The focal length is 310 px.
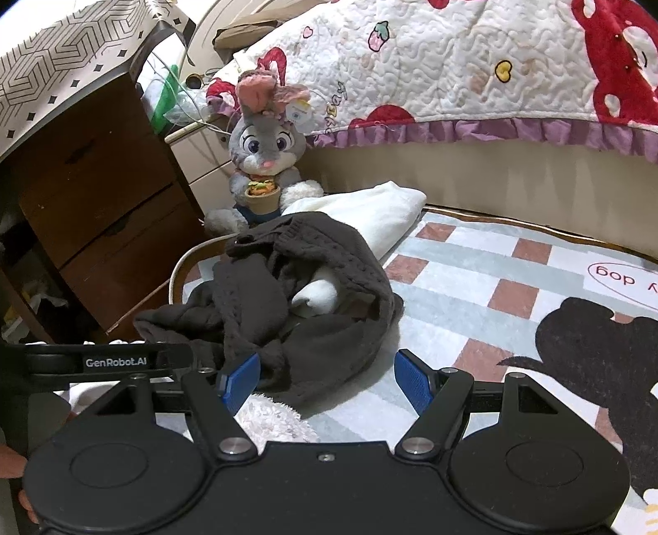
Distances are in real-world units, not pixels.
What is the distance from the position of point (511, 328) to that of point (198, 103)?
977 millimetres

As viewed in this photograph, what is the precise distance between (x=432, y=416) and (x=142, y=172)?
708 mm

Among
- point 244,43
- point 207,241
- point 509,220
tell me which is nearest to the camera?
point 509,220

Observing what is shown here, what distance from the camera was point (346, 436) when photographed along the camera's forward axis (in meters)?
0.32

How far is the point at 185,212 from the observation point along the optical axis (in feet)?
2.17

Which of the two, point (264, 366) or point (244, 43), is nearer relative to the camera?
point (264, 366)

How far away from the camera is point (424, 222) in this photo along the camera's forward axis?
2.131ft

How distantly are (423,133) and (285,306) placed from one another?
45.0cm

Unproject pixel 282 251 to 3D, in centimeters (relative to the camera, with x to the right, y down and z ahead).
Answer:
(-6.9, -2.5, 46.4)

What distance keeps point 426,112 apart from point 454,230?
249 mm

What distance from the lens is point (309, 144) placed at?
2.855ft

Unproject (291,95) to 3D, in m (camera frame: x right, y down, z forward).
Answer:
(-0.084, -0.392, 0.623)

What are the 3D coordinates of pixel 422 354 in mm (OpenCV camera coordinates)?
(122, 112, 381)

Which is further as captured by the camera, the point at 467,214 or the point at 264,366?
the point at 467,214

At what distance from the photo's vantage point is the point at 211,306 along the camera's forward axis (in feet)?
1.64

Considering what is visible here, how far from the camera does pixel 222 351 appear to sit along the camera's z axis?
0.47 meters

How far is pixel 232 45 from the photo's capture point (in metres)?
0.94

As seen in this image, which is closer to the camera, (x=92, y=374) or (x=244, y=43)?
(x=92, y=374)

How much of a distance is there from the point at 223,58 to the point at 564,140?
124.7cm

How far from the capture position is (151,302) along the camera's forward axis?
25.50 inches

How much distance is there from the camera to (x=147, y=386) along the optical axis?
76 mm

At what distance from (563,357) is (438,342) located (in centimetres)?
17.5

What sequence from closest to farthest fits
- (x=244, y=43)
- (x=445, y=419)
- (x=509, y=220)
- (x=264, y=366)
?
(x=445, y=419)
(x=264, y=366)
(x=509, y=220)
(x=244, y=43)
